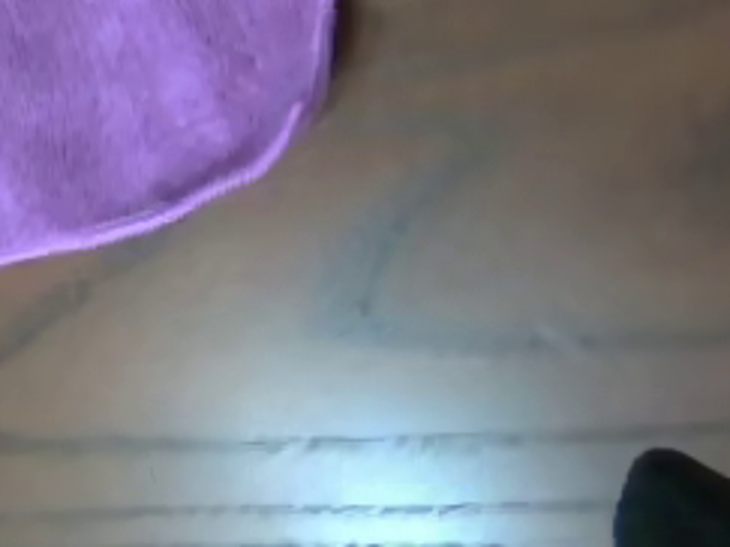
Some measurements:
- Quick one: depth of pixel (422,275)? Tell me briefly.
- Roughly 9.6 inches from the viewpoint.
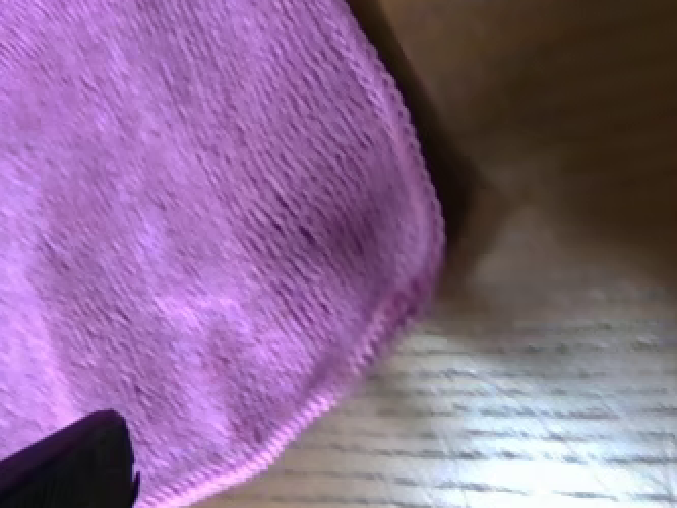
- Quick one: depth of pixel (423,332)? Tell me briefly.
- Roughly 4.6 inches from the viewpoint.
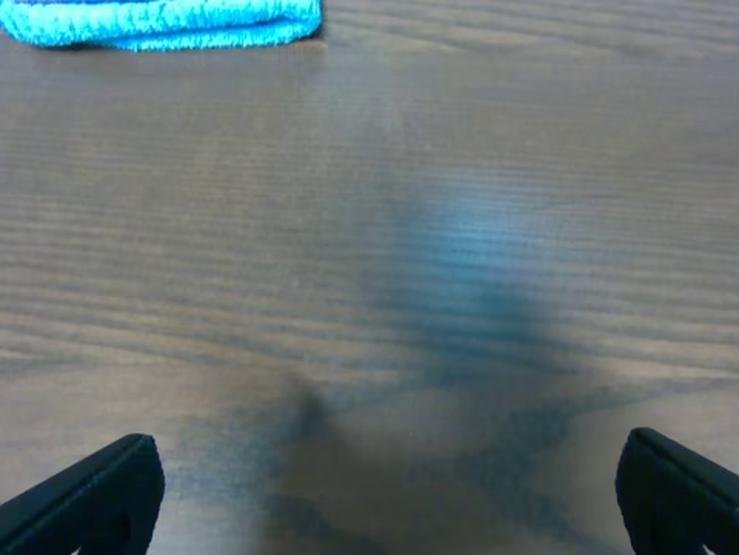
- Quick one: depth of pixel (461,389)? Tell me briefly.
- Roughly 7.1 inches from the viewpoint.
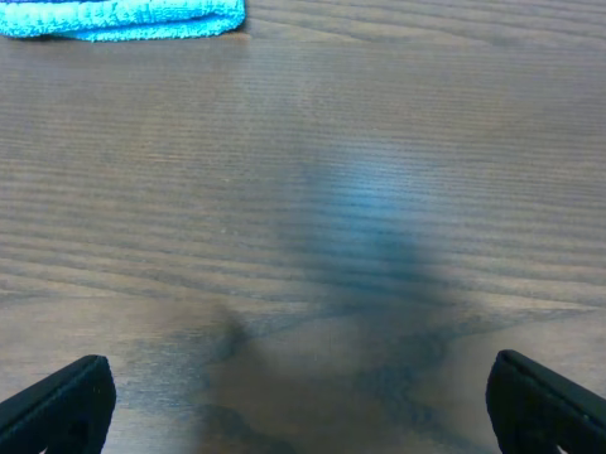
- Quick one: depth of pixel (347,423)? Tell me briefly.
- Roughly 6.4 inches from the viewpoint.
